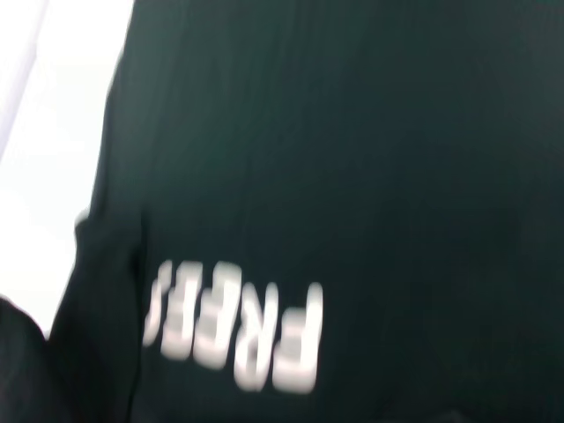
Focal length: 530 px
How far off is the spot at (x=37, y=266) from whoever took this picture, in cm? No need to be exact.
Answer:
58
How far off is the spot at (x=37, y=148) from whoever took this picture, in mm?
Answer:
694
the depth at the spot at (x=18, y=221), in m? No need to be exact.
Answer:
0.66
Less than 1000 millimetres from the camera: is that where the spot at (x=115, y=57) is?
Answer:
yes
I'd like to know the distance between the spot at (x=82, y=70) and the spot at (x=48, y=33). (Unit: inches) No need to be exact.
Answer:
7
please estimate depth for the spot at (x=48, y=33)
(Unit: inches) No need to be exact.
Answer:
32
